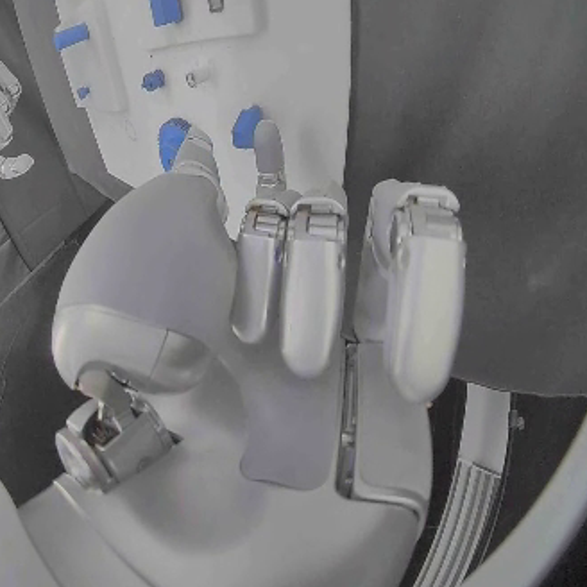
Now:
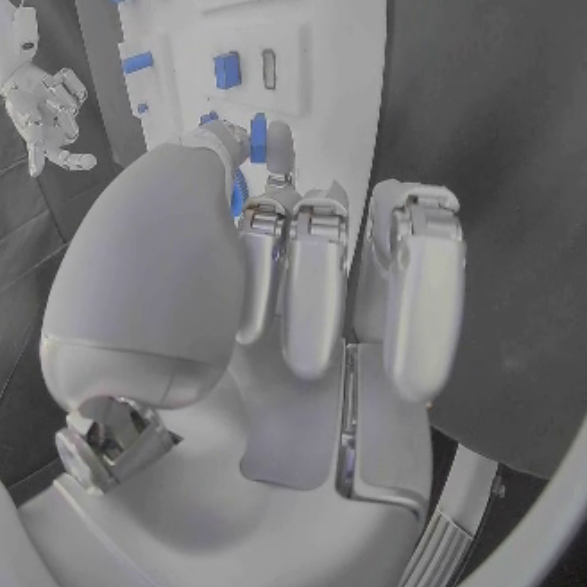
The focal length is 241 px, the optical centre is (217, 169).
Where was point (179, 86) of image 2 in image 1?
[119, 54]
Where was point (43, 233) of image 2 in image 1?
[8, 264]
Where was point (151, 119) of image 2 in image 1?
[95, 104]
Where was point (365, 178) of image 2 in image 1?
[345, 89]
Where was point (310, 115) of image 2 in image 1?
[268, 30]
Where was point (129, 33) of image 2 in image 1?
[64, 11]
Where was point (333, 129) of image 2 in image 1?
[298, 39]
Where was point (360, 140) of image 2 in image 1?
[333, 42]
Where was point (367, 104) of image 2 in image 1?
out of view
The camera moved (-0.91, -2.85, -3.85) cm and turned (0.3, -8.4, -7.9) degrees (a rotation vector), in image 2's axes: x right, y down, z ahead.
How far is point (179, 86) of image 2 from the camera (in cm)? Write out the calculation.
Match in image 1: (119, 54)
Lens distortion: too large to triangulate
Depth ≈ 29.6 cm
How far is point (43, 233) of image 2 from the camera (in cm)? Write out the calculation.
Match in image 1: (8, 264)
Lens distortion: too large to triangulate
Depth ≈ 115.4 cm
